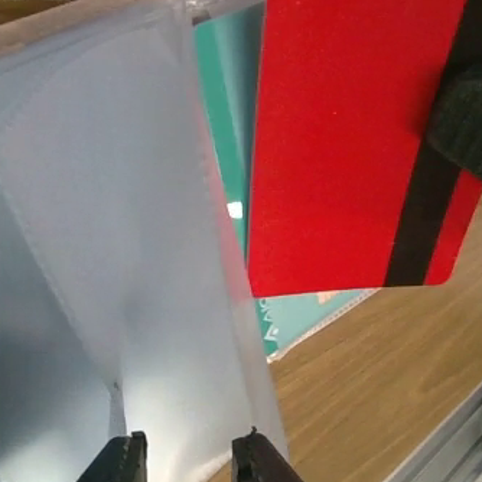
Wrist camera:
> To drag the red credit card located at (383, 2) away from the teal credit card located at (225, 38), should I pull it rightward in the picture? Format: JSON
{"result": "yes"}
> Which sits closer to the frame's right border: the teal credit card located at (225, 38) or the red credit card located at (383, 2)? Format: JSON
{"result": "the red credit card"}
